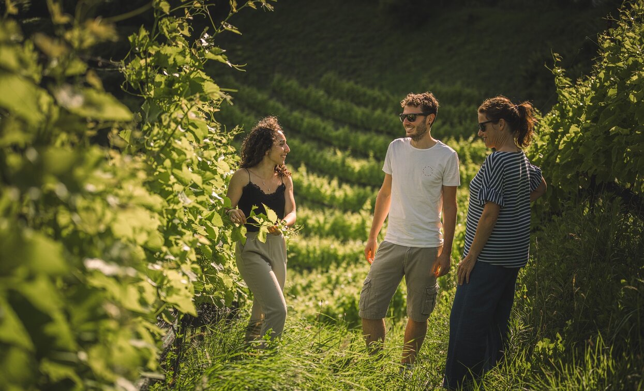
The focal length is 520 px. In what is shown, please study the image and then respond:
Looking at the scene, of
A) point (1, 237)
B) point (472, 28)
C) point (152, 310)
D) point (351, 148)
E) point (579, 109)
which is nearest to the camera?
point (1, 237)

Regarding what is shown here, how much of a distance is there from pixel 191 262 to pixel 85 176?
1.36 m

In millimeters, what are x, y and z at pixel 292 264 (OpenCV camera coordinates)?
(-595, 1389, 10516)

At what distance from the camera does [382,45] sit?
27969 millimetres

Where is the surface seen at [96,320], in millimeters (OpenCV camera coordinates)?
(-574, 319, 1328)

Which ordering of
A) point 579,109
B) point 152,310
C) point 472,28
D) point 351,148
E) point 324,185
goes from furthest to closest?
point 472,28, point 351,148, point 324,185, point 579,109, point 152,310

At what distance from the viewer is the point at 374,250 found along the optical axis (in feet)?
13.1

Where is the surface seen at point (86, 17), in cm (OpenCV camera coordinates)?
(-68, -51, 149)

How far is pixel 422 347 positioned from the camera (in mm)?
3941

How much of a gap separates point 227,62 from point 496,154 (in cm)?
160

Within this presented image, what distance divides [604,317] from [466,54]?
23.3 metres

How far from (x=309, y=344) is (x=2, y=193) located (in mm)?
2383

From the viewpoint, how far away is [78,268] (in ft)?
4.69

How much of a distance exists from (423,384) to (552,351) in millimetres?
786

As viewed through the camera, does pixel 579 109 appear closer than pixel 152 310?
No

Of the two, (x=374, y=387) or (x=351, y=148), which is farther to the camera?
(x=351, y=148)

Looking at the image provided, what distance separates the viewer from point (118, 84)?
66.7ft

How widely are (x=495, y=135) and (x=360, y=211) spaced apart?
899 centimetres

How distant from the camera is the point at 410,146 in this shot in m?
3.72

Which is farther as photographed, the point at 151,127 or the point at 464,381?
the point at 464,381

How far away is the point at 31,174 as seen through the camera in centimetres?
114

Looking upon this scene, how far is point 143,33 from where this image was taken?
2262 mm

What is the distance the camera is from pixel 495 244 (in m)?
3.01
